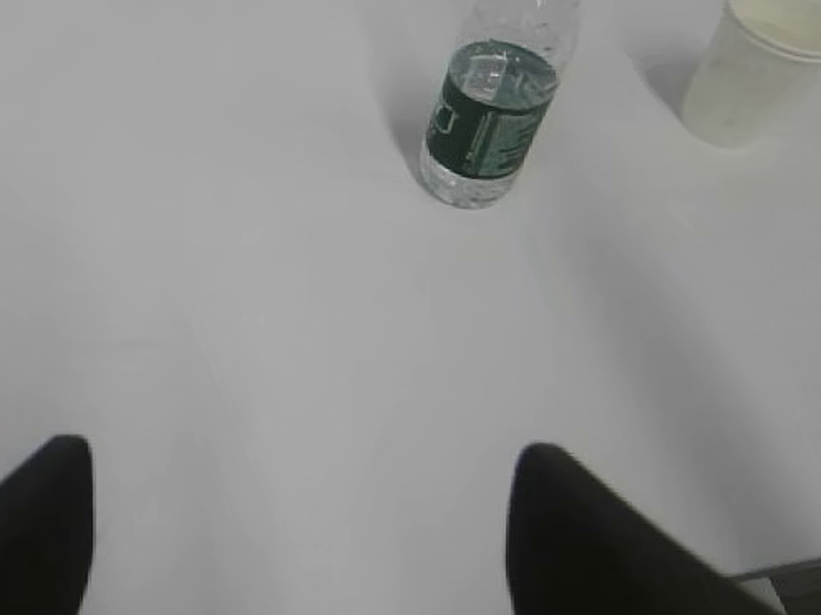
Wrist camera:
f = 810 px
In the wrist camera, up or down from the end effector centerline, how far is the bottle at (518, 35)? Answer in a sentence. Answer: The tool-frame vertical offset from the gripper line to the bottle at (518, 35) comes out to 3.6cm up.
